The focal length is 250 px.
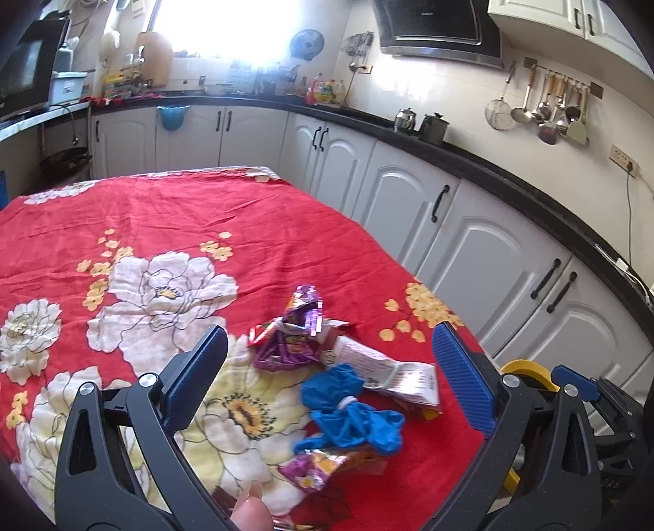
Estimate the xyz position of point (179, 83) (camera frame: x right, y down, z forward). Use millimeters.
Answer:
(-1102, -1325, 1288)

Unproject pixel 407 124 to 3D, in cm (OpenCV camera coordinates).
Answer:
(40.8, -68.2, 109.1)

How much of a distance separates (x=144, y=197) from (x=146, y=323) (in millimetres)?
295

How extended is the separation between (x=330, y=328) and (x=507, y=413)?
0.582 feet

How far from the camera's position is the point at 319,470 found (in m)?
0.119

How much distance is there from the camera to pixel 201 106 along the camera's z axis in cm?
111.1

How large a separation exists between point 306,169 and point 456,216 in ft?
3.036

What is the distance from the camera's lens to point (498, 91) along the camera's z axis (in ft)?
2.695

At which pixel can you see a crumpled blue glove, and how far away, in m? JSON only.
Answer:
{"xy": [348, 412], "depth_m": 0.155}

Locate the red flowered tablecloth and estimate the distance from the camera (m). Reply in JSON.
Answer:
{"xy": [164, 220], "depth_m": 0.321}

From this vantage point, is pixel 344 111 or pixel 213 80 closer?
pixel 344 111

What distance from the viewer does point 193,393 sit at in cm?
7.1

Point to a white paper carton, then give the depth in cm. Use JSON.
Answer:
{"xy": [393, 371], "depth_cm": 19.6}

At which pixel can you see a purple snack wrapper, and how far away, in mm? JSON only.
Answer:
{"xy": [294, 335], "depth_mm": 206}

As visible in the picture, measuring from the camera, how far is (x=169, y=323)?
19.6cm

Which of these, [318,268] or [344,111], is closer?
[318,268]

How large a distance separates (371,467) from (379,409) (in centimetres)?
5.5

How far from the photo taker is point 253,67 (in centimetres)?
149.7

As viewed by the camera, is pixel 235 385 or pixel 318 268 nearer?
pixel 235 385

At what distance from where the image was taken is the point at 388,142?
837 millimetres

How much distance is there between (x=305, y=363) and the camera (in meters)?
0.201
